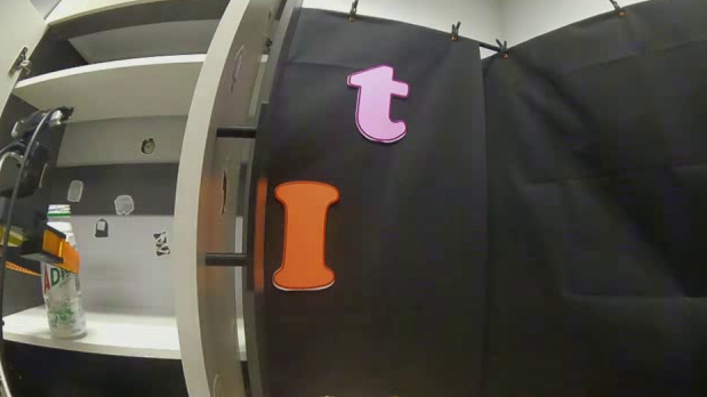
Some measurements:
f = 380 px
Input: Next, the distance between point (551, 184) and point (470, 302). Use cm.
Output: 52.4cm
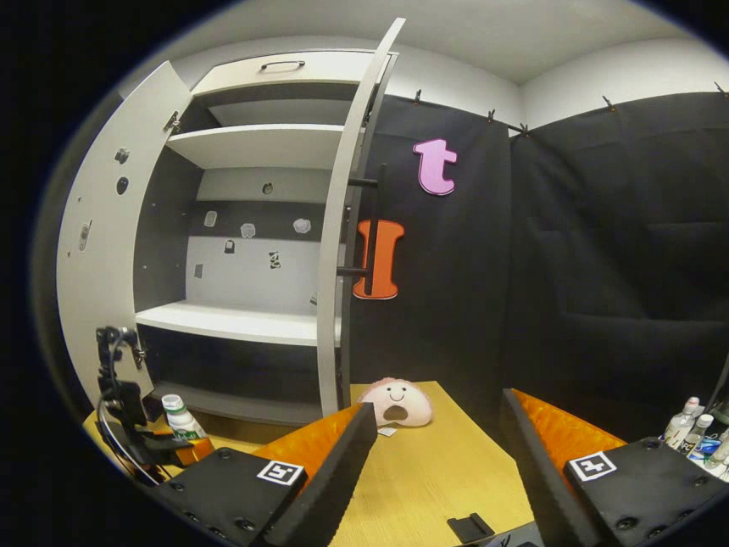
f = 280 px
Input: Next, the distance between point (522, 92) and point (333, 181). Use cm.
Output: 250.1cm
